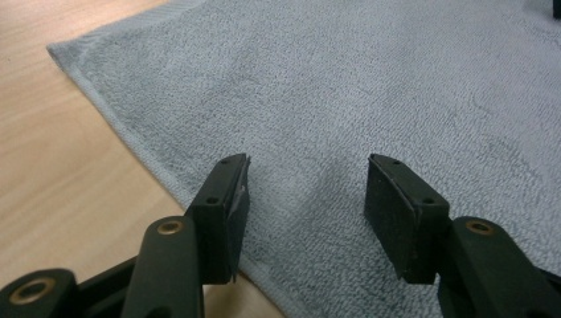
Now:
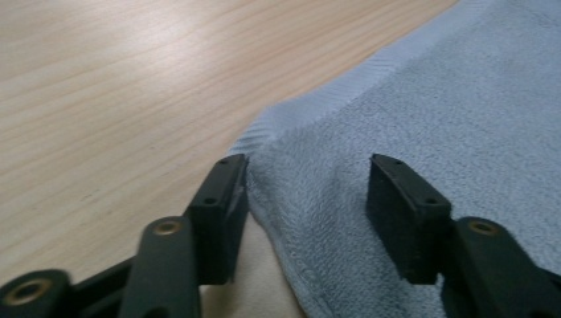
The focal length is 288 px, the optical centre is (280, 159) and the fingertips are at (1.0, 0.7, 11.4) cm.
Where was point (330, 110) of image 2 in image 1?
[170, 17]
